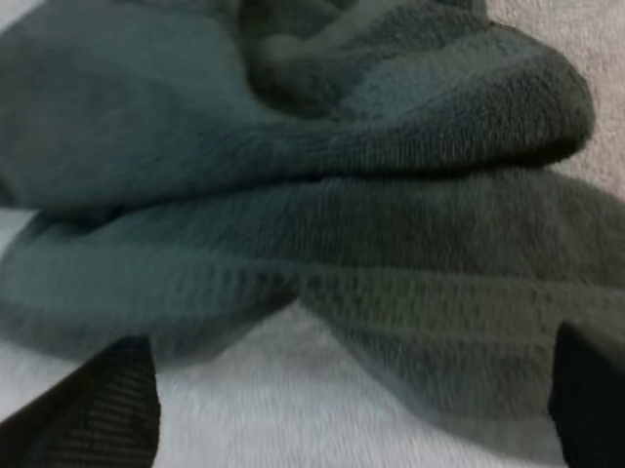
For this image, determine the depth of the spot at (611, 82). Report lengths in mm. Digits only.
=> 254
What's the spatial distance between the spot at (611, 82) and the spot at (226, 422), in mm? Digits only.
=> 216
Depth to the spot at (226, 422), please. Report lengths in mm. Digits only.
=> 245
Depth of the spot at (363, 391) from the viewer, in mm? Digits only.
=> 240
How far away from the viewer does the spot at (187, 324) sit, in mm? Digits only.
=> 216
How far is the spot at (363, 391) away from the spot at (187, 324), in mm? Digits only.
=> 76
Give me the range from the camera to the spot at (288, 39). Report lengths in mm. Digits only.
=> 245
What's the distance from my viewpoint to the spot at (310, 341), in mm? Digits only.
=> 247
